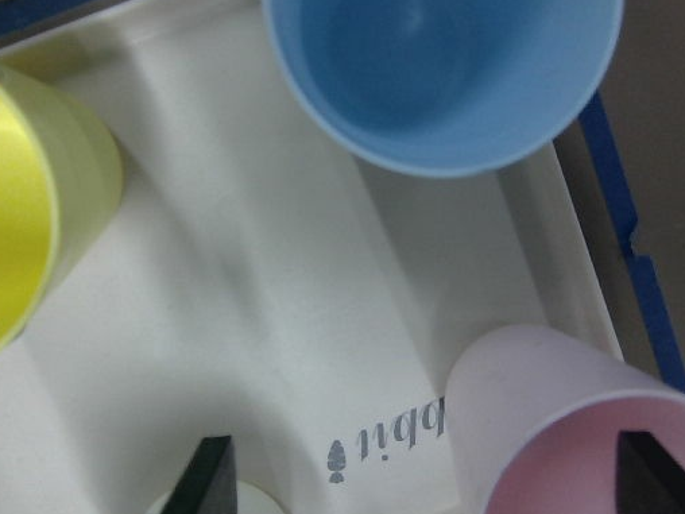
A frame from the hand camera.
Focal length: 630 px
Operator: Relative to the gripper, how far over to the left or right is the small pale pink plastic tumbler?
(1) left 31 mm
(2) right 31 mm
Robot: (2)
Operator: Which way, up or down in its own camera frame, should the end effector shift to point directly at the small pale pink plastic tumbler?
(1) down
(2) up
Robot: (2)
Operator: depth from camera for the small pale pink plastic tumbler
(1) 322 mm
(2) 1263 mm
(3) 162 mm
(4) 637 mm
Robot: (3)
